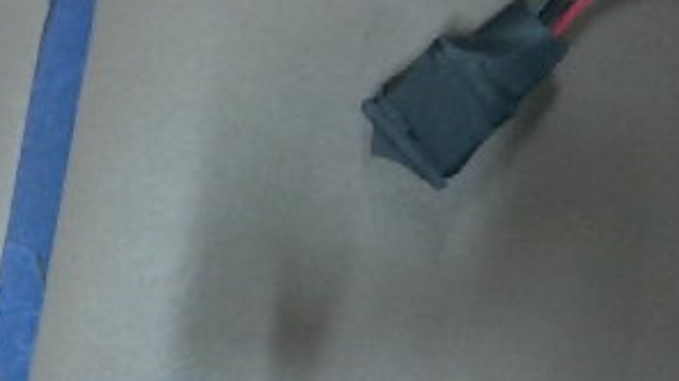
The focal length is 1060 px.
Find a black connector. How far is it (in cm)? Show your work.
Position in the image: (443, 106)
Endpoints: (390, 158), (532, 15)
Apparent size = √((532 - 390)² + (158 - 15)²) = 202 px
Actual size ≈ 3.7 cm
Distance from the camera = focal length × actual size / apparent size = 1060 × 3.7 / 202 = 19.4 cm
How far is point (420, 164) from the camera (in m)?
0.190
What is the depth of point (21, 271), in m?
0.214
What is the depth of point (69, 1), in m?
0.211
